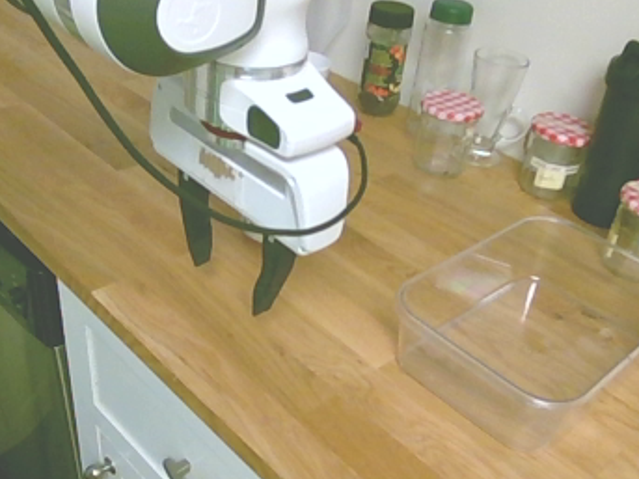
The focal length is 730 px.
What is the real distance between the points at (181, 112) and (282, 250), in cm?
13.7
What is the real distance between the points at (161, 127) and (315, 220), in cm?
18.0
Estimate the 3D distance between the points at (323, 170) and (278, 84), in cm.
6.5
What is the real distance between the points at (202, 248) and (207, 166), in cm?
10.2
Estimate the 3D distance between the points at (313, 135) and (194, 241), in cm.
20.5
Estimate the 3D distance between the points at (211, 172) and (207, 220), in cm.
7.5
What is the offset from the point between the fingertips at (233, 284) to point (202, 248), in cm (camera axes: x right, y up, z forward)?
-2.9, 3.2, 0.7
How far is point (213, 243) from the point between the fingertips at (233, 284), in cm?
4.5
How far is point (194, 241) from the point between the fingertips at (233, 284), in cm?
5.2
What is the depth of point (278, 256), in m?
0.575
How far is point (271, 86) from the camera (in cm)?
49.6
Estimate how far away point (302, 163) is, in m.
0.495
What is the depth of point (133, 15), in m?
0.389
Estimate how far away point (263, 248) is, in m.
0.580
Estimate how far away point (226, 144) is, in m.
0.557
